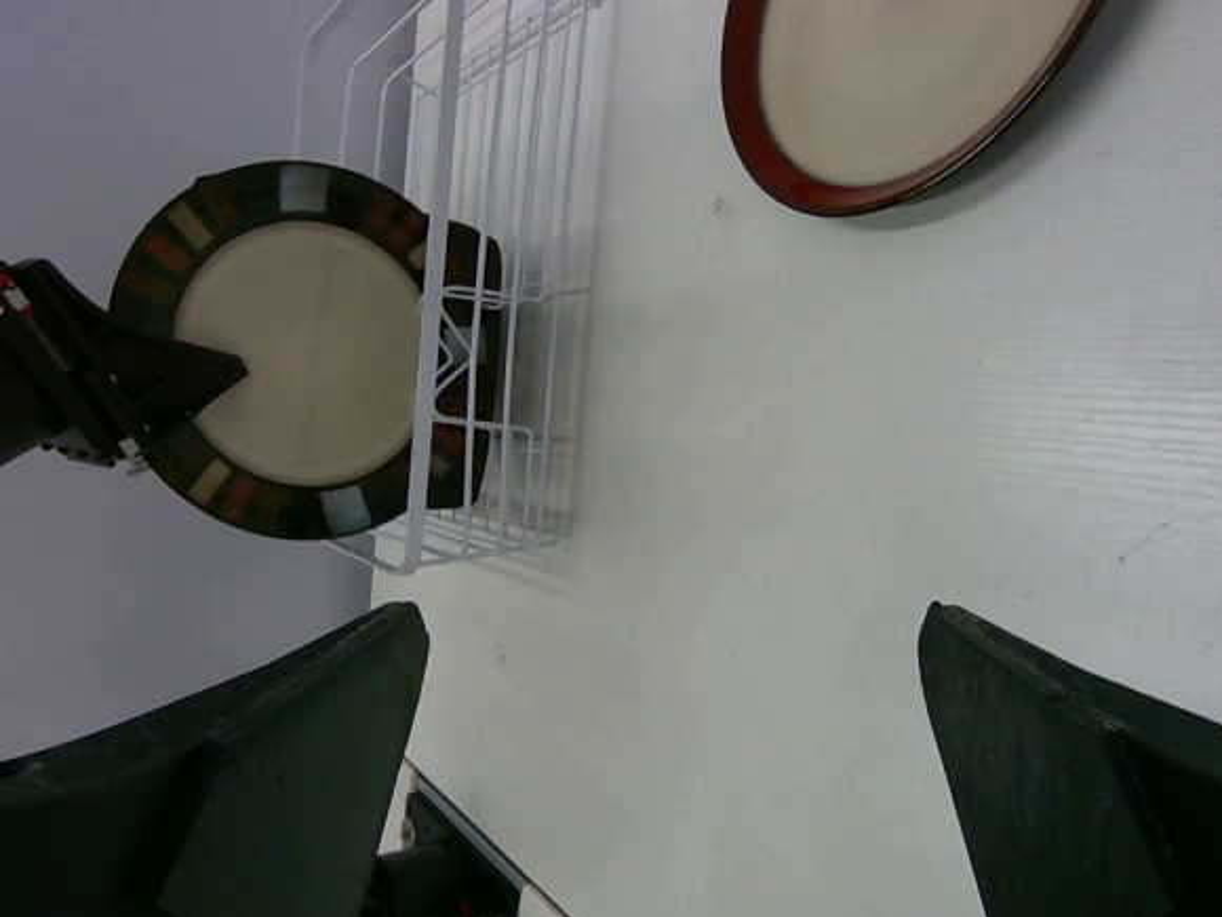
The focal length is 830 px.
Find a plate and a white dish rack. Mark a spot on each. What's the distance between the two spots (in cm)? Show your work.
Plate: at (287, 264), depth ≈ 49.5 cm
White dish rack: at (502, 157), depth ≈ 64.1 cm
Gap across the image ≈ 16.0 cm
Depth gap = 64.1 - 49.5 = 14.6 cm
Straight-line distance = √(gap across the image² + depth gap²) = √(16.0² + 14.6²) = 21.7 cm
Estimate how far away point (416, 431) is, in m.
0.462
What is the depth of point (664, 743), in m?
0.461
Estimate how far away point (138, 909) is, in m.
0.071
